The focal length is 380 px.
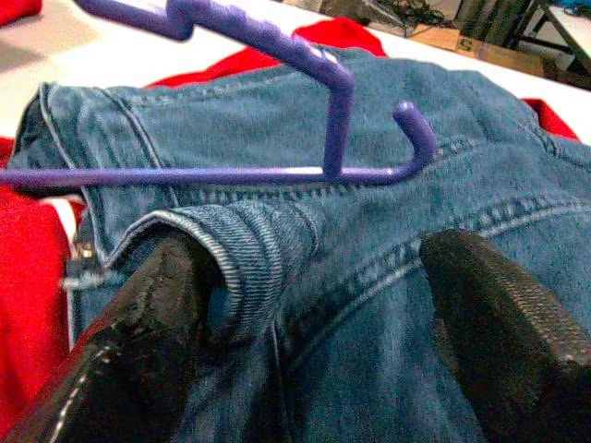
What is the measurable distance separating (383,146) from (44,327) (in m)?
0.13

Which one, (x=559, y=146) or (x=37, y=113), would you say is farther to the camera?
(x=559, y=146)

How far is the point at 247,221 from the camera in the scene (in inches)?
3.35

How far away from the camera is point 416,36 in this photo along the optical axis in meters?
1.13

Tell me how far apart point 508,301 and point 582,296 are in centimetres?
5.0

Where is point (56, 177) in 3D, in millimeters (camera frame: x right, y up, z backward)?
(-88, 15, -138)

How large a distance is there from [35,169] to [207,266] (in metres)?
0.12

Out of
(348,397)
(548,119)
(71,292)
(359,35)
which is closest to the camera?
(348,397)

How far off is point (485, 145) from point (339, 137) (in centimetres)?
6.6

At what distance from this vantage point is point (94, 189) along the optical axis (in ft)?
0.45

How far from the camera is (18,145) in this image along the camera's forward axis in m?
0.17

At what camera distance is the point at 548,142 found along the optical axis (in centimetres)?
19.4

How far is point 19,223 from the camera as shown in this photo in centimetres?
12.6

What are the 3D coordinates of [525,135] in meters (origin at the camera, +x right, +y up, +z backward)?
(0.118, 0.042, -0.191)

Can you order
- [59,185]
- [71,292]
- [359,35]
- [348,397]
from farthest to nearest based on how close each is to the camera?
[359,35] > [59,185] > [71,292] > [348,397]

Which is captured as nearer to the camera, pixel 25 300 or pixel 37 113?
pixel 25 300

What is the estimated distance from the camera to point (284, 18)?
513 millimetres

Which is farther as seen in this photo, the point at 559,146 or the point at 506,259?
the point at 559,146

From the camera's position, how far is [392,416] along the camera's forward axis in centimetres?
8.8

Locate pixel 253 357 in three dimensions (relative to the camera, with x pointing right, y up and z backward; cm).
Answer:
(-1.1, -3.8, -10.2)

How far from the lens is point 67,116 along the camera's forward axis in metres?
0.15

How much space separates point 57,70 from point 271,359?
306 mm

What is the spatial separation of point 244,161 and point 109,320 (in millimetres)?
100
